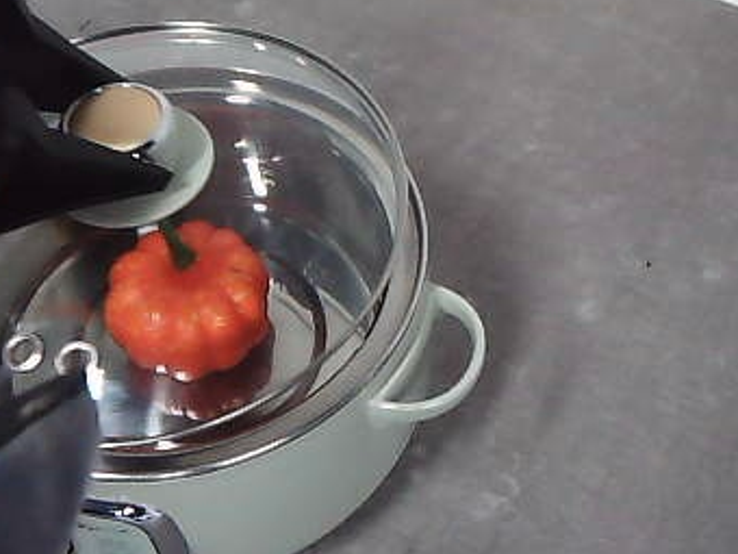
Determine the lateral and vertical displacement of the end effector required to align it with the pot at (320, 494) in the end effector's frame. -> The alignment correction needed for the pot at (320, 494) in gripper coordinates is 55 mm to the left and 213 mm down.
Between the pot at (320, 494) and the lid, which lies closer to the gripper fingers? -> Between the pot and the lid, the closer to the fingers is the pot.
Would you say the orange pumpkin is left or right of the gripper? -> The orange pumpkin is positioned to the gripper's left.
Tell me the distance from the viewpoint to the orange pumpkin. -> Measured from the camera, the orange pumpkin is 475 mm away.
